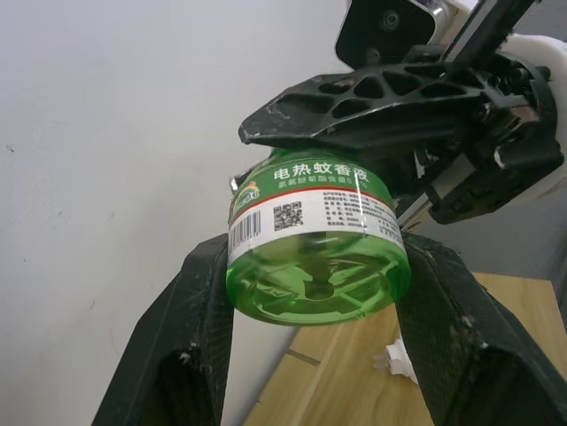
camera to the spot at pixel (166, 292) distance pls
The camera is 6.9 centimeters from the spot at pixel (166, 292).

Next, the distance between the spot at pixel (217, 277) and the spot at pixel (127, 237).
About 19.5 centimeters.

If you measured from the camera, how much farther would the spot at pixel (108, 313) be than the spot at pixel (429, 374)?
It's 16.1 centimeters deeper.

please estimate depth for the spot at pixel (127, 237)
I'd say 24.5 centimeters.

Identify whichever of the spot at pixel (69, 106) and the spot at pixel (267, 279) lies farther from the camera.
I think the spot at pixel (69, 106).

